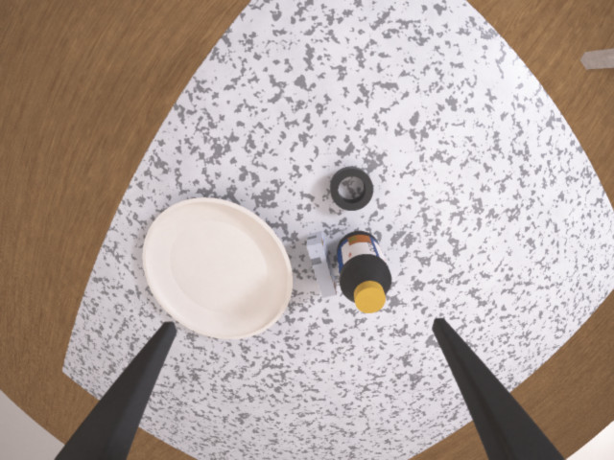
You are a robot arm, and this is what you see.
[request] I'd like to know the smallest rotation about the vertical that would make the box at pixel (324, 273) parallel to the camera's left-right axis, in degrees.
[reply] 74°
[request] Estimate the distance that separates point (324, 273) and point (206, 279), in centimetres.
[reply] 17 cm
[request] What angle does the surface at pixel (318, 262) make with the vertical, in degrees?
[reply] 90°
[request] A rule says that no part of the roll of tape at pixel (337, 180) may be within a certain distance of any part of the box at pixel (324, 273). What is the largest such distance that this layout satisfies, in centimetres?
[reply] 4 cm
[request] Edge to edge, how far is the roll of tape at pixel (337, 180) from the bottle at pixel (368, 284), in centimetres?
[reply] 3 cm
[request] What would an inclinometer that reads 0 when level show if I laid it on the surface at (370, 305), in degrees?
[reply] 0°
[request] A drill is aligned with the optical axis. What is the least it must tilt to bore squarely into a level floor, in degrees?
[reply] 20°
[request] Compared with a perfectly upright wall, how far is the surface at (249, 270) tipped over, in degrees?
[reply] 90°
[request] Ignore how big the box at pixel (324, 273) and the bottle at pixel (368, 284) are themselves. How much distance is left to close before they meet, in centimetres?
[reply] 1 cm
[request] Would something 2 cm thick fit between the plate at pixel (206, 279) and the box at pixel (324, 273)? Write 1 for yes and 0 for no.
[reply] 1
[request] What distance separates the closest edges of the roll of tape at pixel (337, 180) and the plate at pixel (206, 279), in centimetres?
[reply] 8 cm
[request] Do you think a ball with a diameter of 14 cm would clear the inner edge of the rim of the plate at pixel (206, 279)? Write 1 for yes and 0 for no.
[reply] 1
